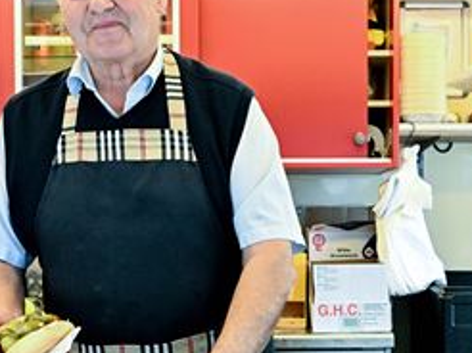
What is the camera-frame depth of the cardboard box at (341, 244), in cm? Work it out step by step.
Edge pixels: (307, 244), (374, 240)
Real span across the line of sight: about 26.4 cm
Span in pixels = sqrt((374 - 307)^2 + (244 - 240)^2) = 67 px
Focal length: about 820 px
Distance from the camera = focal length * real span / span in pixels = 820 * 26.4 / 67 = 323.1 cm
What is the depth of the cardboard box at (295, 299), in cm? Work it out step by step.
Edge pixels: (306, 253), (287, 331)
Real span across the line of sight: about 30.8 cm
Span in pixels = sqrt((306 - 287)^2 + (331 - 253)^2) = 80 px
Distance from the camera = focal length * real span / span in pixels = 820 * 30.8 / 80 = 315.7 cm
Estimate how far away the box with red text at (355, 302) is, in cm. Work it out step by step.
Edge pixels: (308, 297), (390, 297)
Real span across the line of sight: about 29.1 cm
Span in pixels = 390 - 308 = 82 px
Distance from the camera = focal length * real span / span in pixels = 820 * 29.1 / 82 = 291.0 cm
